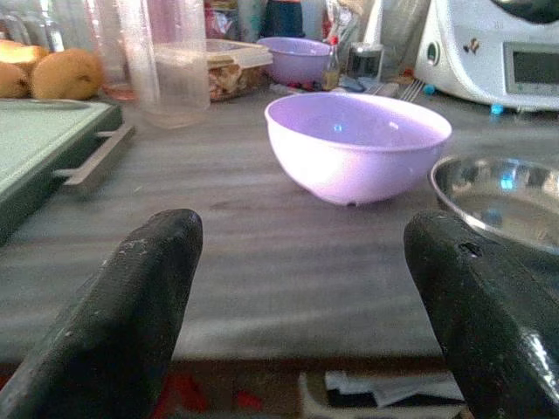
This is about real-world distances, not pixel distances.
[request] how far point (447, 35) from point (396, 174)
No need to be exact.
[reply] 41 cm.
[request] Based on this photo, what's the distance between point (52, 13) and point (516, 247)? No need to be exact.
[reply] 66 cm.
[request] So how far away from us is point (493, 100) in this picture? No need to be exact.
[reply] 49 cm.
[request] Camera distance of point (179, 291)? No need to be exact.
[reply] 8 cm.
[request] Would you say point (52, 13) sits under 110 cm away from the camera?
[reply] Yes.
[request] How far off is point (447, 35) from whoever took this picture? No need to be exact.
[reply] 51 cm.
